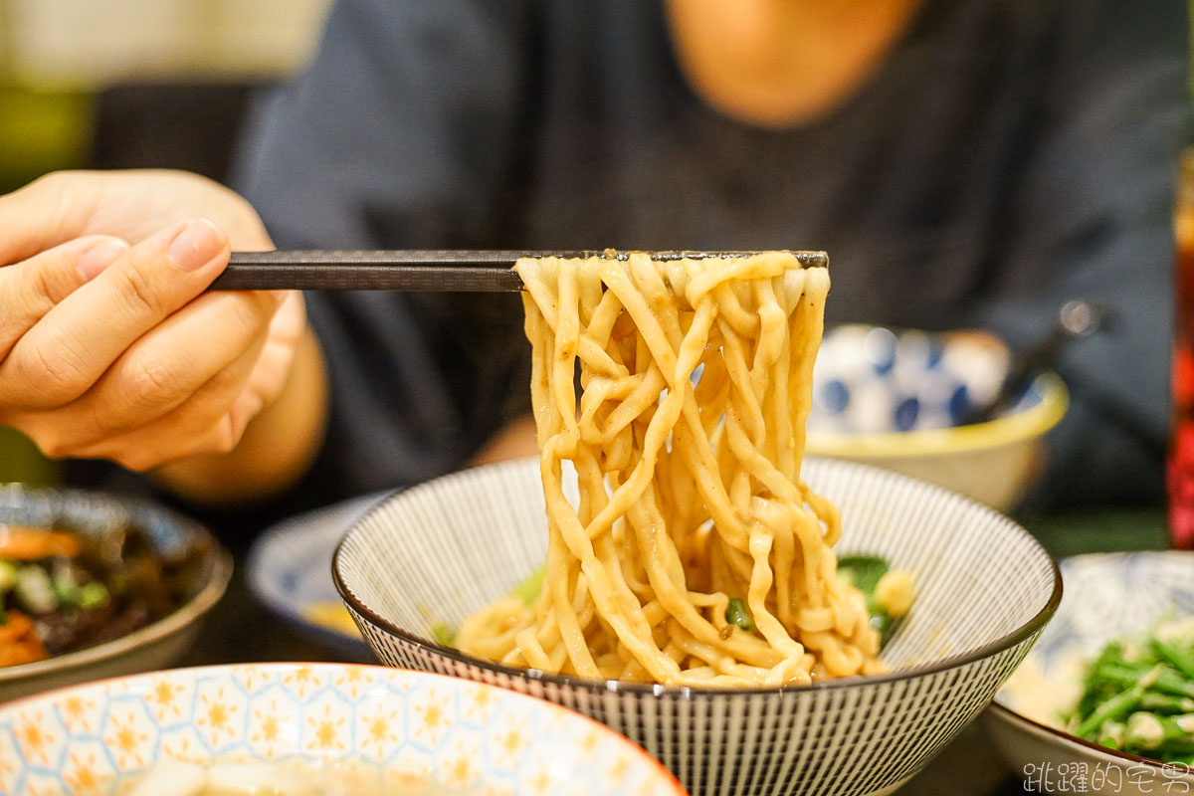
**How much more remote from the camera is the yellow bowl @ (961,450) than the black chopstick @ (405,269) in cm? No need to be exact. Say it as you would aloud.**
Fifteen centimetres.

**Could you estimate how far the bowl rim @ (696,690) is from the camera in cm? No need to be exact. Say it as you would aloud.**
Twenty-seven centimetres.

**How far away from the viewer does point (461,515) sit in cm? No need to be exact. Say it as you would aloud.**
Thirty-nine centimetres.

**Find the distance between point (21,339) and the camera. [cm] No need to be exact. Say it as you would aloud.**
Thirty-four centimetres.

